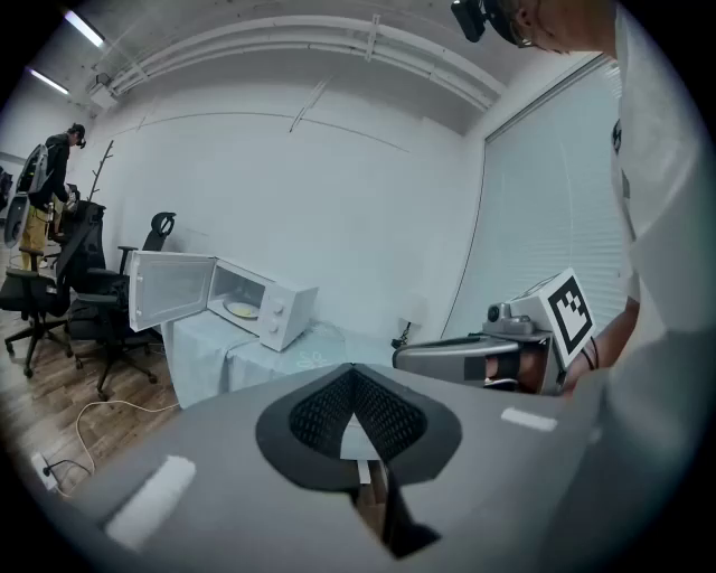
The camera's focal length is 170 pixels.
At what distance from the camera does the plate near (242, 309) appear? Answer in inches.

26.1 in.

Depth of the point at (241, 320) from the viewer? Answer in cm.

61.3 cm.

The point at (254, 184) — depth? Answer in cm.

97.2 cm.

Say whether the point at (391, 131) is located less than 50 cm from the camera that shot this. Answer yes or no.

No.

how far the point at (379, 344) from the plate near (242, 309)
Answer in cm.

80.0 cm.

